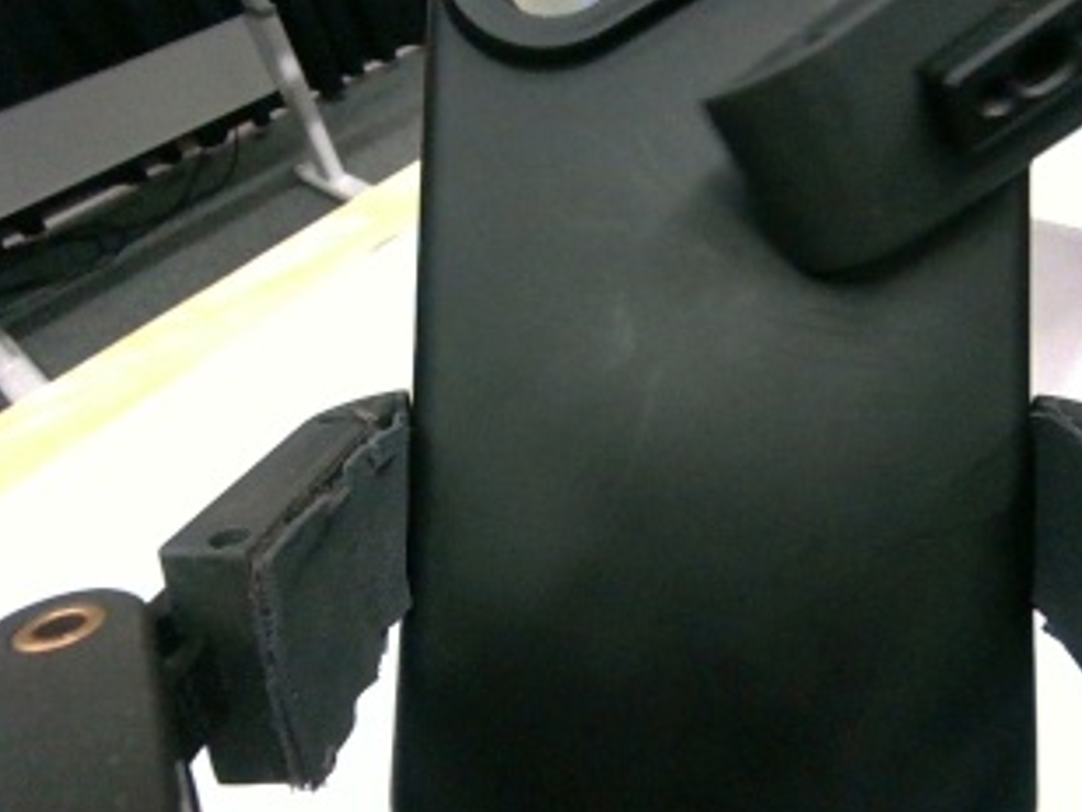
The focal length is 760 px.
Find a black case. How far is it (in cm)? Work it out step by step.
Position in the image: (719, 628)
Edge pixels: (418, 412), (1024, 412)
Span in the image = 1024 − 418 = 606 px
Real span ≈ 6.9 cm
Depth = focal length × real span ÷ span in the image = 760 × 6.9 ÷ 606 = 8.7 cm
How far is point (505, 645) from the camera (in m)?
0.087
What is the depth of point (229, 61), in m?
1.539
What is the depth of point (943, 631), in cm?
8.4
